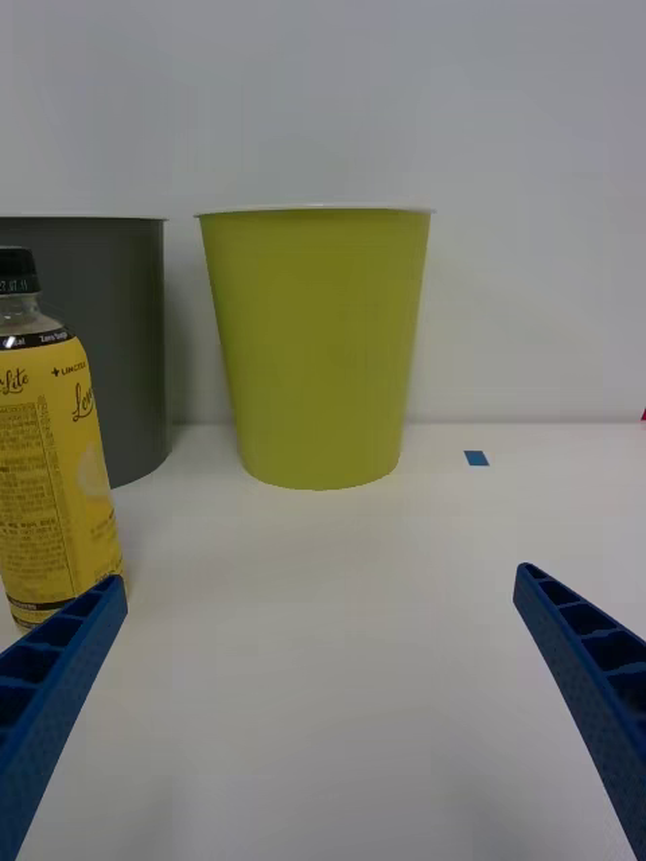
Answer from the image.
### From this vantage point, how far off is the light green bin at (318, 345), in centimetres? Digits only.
41

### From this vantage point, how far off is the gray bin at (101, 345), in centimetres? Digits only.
42

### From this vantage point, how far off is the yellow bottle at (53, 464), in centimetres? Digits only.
26

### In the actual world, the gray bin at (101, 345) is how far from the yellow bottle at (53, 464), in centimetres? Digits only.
19

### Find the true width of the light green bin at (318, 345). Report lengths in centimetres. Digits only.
17

